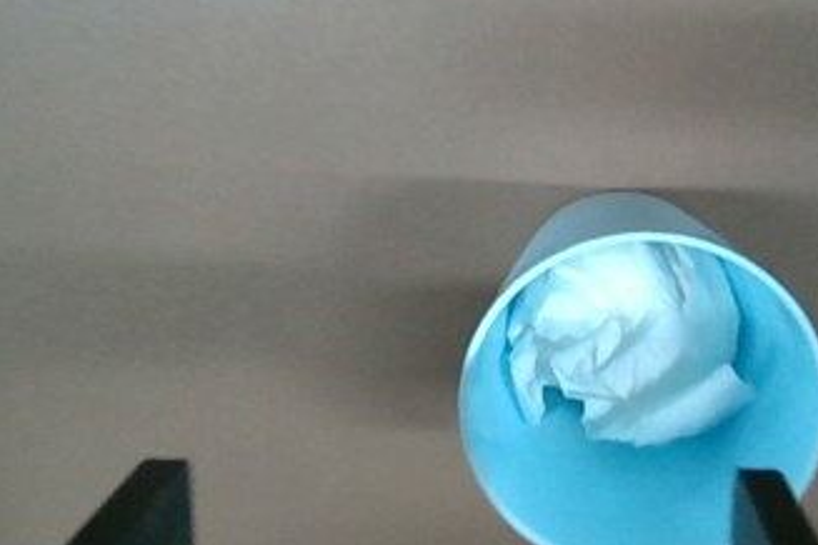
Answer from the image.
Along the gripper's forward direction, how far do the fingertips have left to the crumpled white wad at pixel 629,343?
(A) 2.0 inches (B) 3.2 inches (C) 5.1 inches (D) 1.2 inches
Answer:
(B)
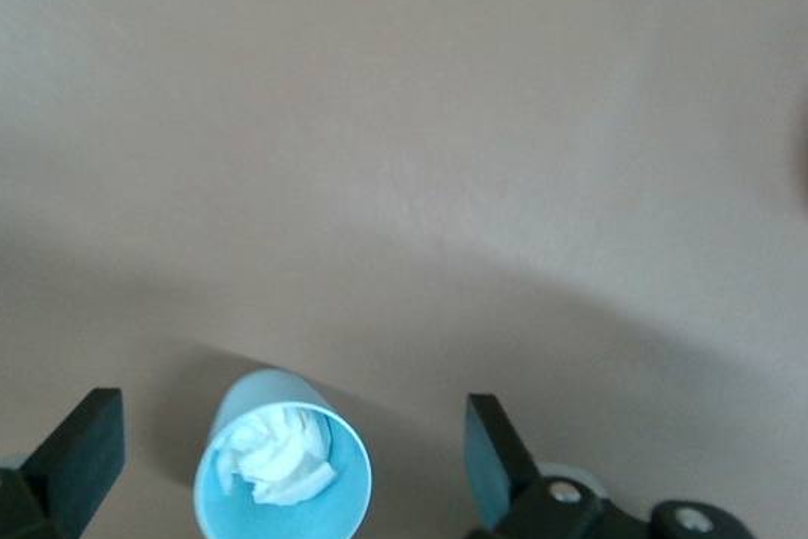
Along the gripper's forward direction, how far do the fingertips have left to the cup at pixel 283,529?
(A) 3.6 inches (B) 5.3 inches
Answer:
(B)
